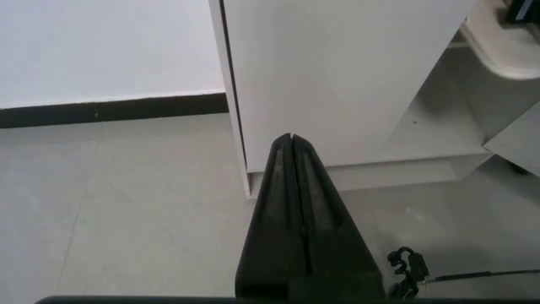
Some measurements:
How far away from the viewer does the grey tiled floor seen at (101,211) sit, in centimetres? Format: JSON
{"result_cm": 52.2}
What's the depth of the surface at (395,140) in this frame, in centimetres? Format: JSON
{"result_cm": 45.9}
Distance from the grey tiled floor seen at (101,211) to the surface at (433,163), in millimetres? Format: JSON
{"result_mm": 653}
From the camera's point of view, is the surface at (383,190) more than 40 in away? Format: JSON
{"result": false}
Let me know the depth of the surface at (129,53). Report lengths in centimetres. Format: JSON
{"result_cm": 49.7}
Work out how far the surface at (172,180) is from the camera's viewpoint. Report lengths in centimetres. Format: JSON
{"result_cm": 55.4}
